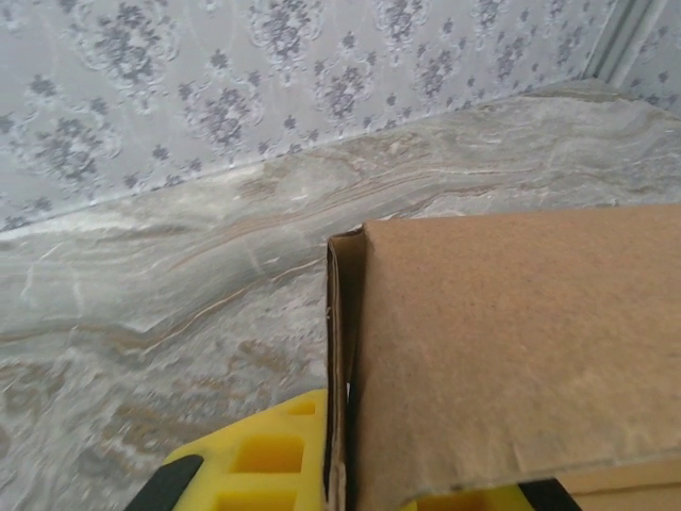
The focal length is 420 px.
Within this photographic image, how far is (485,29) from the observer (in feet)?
1.436

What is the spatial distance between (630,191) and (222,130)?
36.4 centimetres

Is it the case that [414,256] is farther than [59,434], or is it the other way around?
[59,434]

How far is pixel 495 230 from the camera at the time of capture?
3.45 inches

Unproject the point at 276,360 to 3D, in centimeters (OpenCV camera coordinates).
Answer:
(-3.8, 5.8, 23.1)

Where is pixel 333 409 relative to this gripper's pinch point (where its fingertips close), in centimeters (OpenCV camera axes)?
(-0.4, -0.7, -1.6)

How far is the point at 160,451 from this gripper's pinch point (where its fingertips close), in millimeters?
145

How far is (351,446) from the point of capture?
0.226 ft

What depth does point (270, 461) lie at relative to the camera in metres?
0.070

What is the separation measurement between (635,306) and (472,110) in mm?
440

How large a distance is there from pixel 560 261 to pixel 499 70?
1.615 ft

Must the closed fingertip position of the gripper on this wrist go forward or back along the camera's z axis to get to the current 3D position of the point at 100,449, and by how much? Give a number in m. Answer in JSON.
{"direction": "forward", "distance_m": 0.099}

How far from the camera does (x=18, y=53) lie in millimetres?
246

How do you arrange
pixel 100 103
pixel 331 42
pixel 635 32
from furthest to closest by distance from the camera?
1. pixel 635 32
2. pixel 331 42
3. pixel 100 103

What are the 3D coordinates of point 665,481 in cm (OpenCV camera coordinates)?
(13.9, 9.8, 18.0)

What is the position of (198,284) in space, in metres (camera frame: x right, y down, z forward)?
(-0.093, 0.018, 0.264)

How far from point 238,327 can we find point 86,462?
0.310 feet

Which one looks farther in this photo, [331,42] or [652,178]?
[652,178]

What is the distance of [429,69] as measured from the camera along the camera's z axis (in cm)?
43.1

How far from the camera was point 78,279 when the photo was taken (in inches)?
10.19

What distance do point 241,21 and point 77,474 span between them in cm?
29.6

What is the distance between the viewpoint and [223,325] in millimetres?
244

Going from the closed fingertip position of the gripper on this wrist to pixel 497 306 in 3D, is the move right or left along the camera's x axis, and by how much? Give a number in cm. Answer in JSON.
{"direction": "right", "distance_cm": 2.3}

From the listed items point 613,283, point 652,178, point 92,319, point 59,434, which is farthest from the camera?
point 652,178

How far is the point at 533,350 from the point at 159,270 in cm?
25.7

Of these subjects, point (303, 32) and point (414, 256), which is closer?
point (414, 256)

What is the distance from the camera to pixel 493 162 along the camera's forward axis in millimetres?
390
